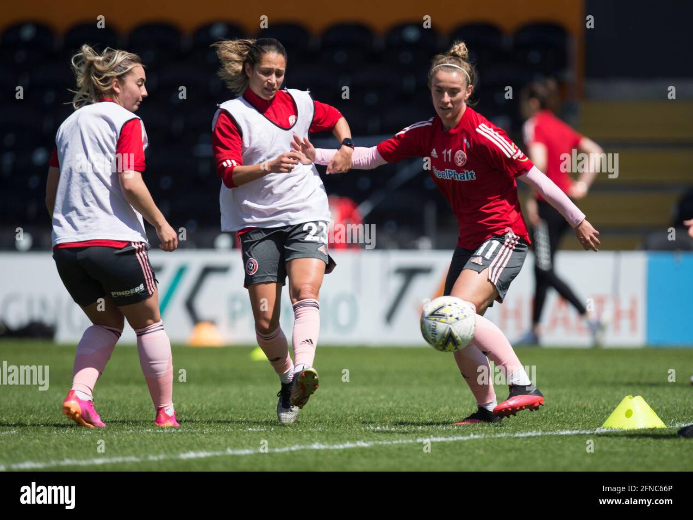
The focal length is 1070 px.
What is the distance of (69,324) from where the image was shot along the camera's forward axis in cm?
1205

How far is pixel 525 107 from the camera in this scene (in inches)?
445

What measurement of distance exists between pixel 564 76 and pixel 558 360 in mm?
7781

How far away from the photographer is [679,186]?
15892 millimetres

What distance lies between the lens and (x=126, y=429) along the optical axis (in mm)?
5285

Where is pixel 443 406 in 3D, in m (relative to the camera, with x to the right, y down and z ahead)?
(0.59, 0.89, 6.53)

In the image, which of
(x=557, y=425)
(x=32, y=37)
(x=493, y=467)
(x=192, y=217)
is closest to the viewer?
(x=493, y=467)

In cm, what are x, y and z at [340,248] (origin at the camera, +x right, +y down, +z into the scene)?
(-7, -13, 1288)

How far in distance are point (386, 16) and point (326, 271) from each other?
1270 cm

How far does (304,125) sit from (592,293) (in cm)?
660

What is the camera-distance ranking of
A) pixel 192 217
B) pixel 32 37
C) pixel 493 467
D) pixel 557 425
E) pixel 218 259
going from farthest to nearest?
pixel 32 37, pixel 192 217, pixel 218 259, pixel 557 425, pixel 493 467

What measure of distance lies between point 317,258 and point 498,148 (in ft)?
3.76

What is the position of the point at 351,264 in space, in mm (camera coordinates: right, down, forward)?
(60, 51, 11813)

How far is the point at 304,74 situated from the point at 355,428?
11166 millimetres

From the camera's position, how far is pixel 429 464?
414 centimetres

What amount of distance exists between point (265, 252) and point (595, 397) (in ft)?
8.43

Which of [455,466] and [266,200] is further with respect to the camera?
[266,200]

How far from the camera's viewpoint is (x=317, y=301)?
18.8 feet

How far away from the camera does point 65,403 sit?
5273mm

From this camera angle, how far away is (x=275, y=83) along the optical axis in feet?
18.9

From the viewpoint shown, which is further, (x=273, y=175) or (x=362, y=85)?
(x=362, y=85)

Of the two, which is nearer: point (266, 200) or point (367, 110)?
point (266, 200)

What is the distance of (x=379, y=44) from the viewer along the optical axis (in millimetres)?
17156
